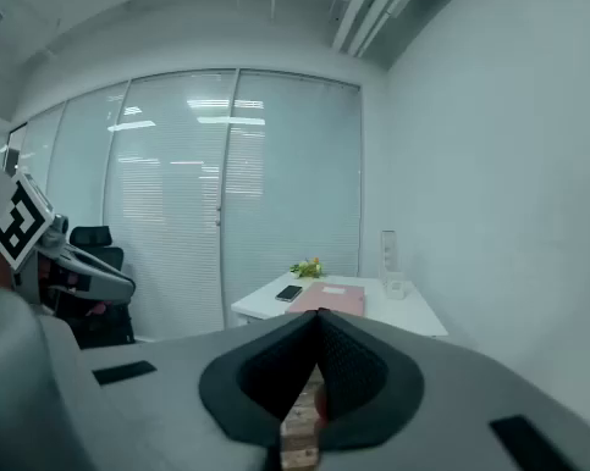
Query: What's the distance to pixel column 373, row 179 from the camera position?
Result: 138.7 centimeters
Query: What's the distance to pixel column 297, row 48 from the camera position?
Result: 127.5 centimeters
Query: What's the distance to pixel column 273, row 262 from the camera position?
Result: 139.8 centimeters
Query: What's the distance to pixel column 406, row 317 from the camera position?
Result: 58.2 centimeters
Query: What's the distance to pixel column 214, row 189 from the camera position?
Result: 131.6 centimeters
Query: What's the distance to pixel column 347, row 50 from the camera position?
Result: 129.9 centimeters
